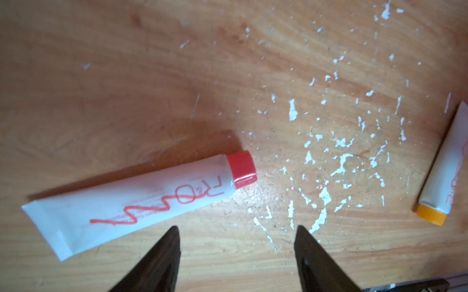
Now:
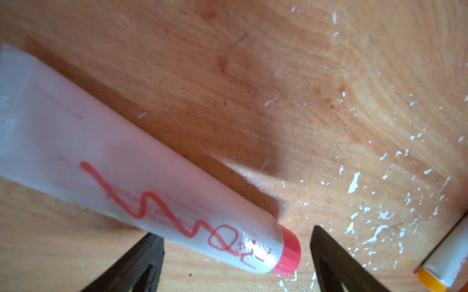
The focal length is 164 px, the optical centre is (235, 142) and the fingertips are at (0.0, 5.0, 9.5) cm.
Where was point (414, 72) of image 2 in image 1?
[307, 3]
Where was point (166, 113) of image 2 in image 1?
[104, 62]
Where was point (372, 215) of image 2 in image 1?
[328, 143]
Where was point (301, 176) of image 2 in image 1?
[236, 107]
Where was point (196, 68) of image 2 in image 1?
[117, 26]
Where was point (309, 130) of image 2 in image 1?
[227, 64]
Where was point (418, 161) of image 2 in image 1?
[353, 83]
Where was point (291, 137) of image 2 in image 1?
[213, 72]
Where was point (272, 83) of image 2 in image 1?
[181, 29]
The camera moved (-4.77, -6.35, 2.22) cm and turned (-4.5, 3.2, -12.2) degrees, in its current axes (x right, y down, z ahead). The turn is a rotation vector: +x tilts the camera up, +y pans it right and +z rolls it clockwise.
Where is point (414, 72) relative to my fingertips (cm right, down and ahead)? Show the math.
In image 1: (307, 3)
Lens distortion: small
Corrected for the turn = (307, 3) rotated by (4.5, -3.2, 12.2) degrees = (331, 3)
Shift in x = 331 - 414 = -83 px
Pixels from centre = 331 - 235 = 96 px
Depth = (focal length * move right - pixels from centre * move ahead) / shift = (164 * (-4.77) - 96 * 2.22) / (-83) = (-782.28 - 213.12) / (-83) = -995.4 / (-83) = 12.0 cm
Right of the camera ≈ 13.2 cm
Down from the camera ≈ -4.8 cm
Offset = (right, down, depth) - fingertips = (13.2, -4.8, 12.0) - (0.0, 5.0, 9.5) = (13.2, -9.8, 2.5) cm
Between the fingers? no
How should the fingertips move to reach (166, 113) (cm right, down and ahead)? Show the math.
In image 1: (104, 62)
Lens distortion: small
Corrected for the turn = (104, 62) rotated by (4.5, -3.2, 12.2) degrees = (105, 11)
Shift in y = 11 - 113 = -102 px
Pixels from centre = 11 - 142 = -131 px
Depth = (focal length * move down - pixels from centre * move ahead) / shift = (164 * (-6.35) - (-131) * 2.22) / (-102) = (-1041.4 - (-290.82)) / (-102) = -750.58 / (-102) = 7.4 cm
Right of the camera = (x - centre x) * depth / focal length = (166 - 235) * 7.4 / 164 = -3.1 cm
Down from the camera = (y - centre y) * depth / focal length = (113 - 142) * 7.4 / 164 = -1.3 cm
Offset = (right, down, depth) - fingertips = (-3.1, -1.3, 7.4) - (0.0, 5.0, 9.5) = (-3.1, -6.3, -2.1) cm
Between the fingers? no
